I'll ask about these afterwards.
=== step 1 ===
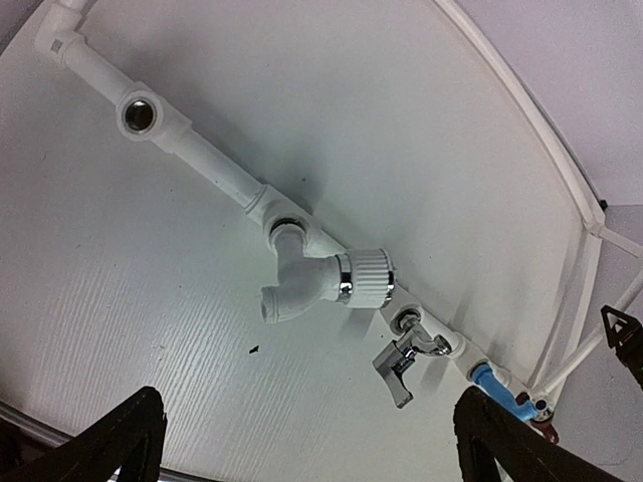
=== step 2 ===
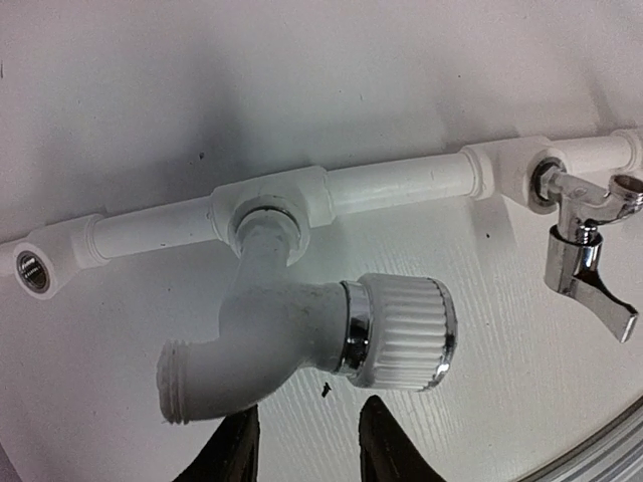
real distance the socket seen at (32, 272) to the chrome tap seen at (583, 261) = 29.7 centimeters
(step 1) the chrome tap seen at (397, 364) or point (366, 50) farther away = Point (366, 50)
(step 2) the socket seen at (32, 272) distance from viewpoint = 15.8 centimeters
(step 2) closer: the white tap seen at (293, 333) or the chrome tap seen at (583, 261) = The white tap
